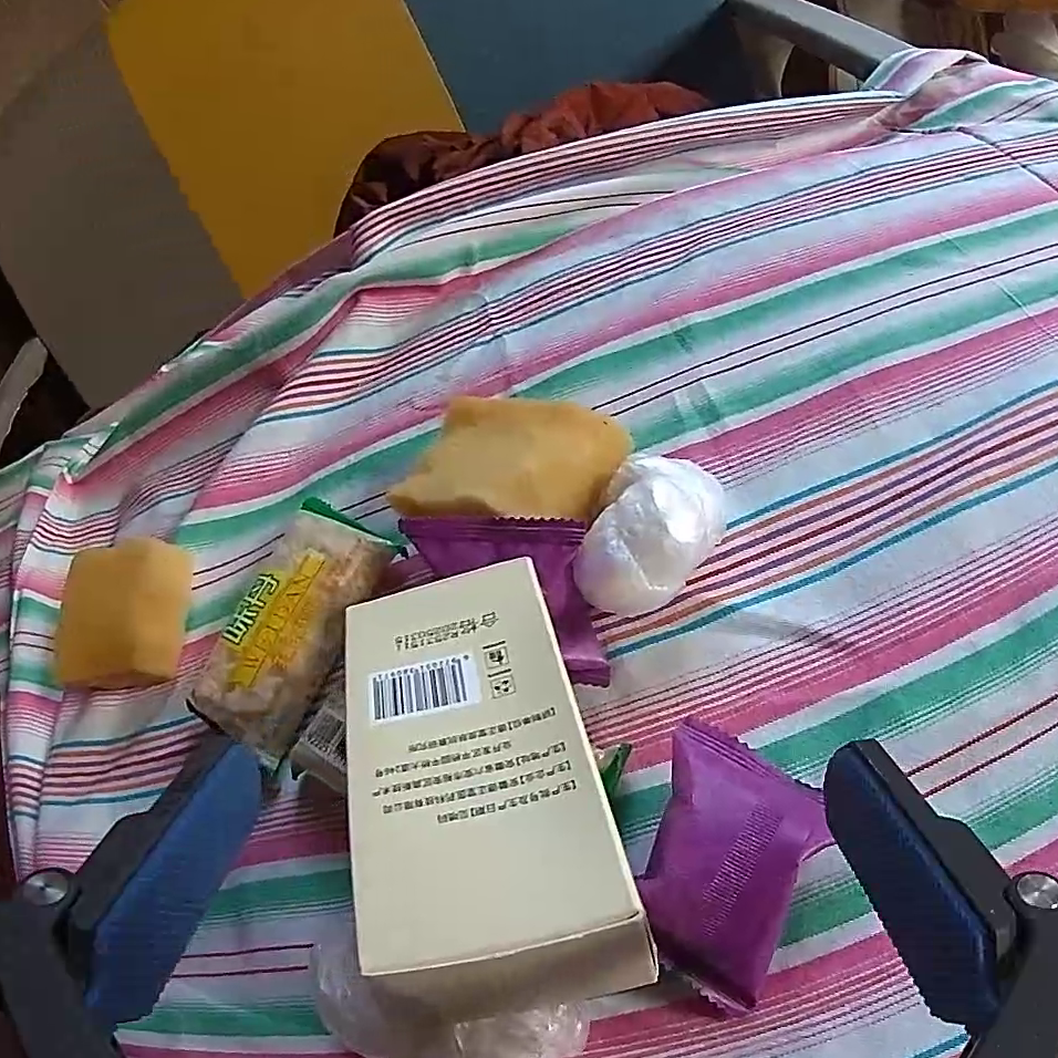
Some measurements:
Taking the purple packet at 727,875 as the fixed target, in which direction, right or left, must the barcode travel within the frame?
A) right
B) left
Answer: A)
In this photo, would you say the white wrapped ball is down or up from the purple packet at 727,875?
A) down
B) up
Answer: B)
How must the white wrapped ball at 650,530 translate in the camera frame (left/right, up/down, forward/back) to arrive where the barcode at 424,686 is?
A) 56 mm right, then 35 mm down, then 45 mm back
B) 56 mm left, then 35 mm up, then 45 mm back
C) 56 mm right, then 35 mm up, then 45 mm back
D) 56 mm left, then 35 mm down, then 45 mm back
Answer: D)
